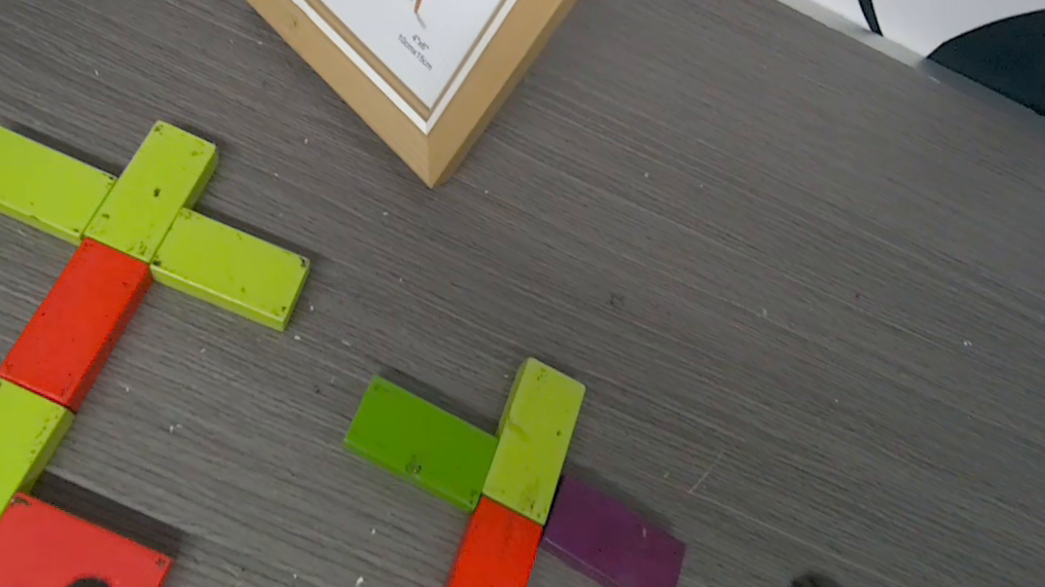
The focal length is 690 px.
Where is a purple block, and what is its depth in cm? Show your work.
Position in the image: (598, 533)
Opposite edges: (551, 505), (676, 584)
Span in the image = √((676 - 551)² + (584 - 505)²) = 148 px
Physical span ≈ 5.9 cm
Depth = focal length · physical span / span in the image = 690 · 5.9 / 148 = 27.5 cm
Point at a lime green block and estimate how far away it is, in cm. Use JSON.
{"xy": [1, 447], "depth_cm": 25.2}
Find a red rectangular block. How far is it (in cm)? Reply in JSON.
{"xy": [502, 537], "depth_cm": 27.4}
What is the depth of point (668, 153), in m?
0.394
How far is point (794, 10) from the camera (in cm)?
46.8
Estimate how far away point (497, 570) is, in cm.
26.9
